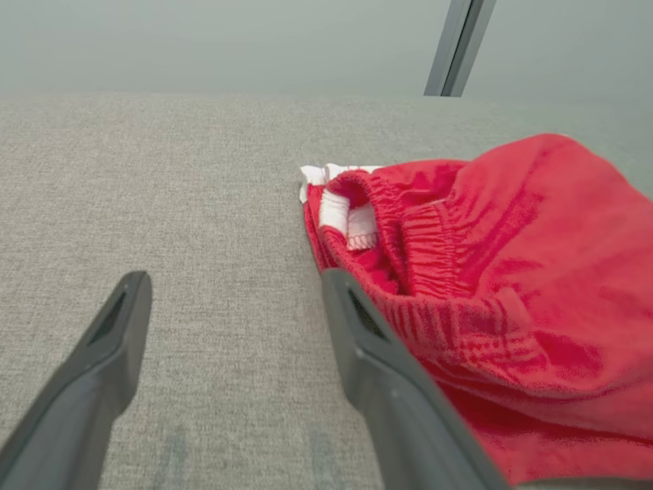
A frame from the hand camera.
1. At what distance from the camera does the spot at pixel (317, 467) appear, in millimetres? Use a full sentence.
From the lens, the spot at pixel (317, 467) is about 138 millimetres away.
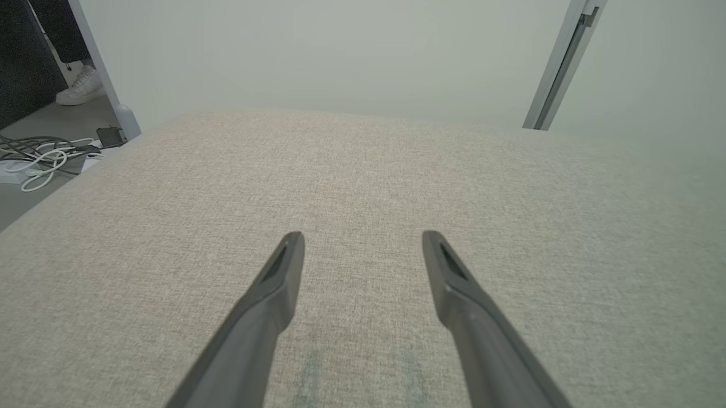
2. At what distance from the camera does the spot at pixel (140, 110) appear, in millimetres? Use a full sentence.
From the lens, the spot at pixel (140, 110) is about 730 millimetres away.
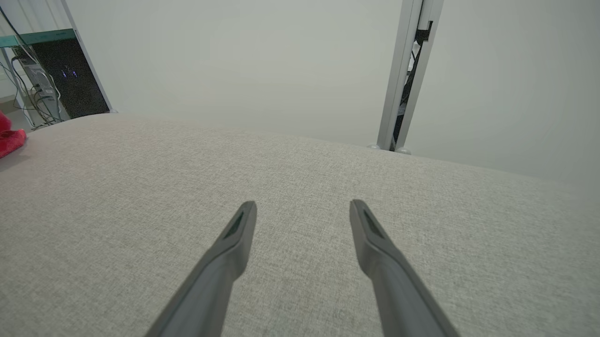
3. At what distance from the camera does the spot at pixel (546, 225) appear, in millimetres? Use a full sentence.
From the lens, the spot at pixel (546, 225) is about 180 millimetres away.
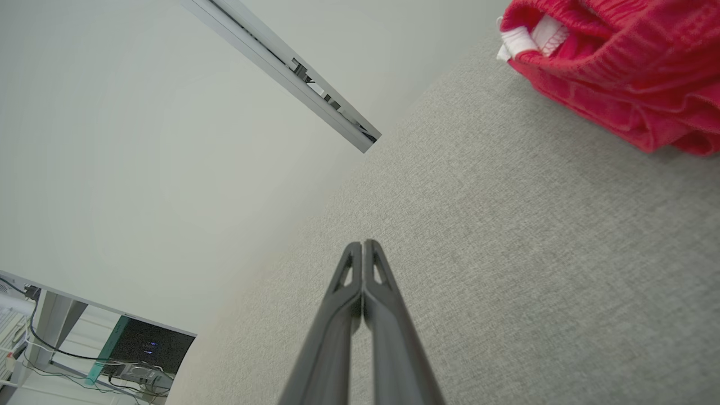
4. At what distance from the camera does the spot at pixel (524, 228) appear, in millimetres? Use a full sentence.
From the lens, the spot at pixel (524, 228) is about 151 millimetres away.
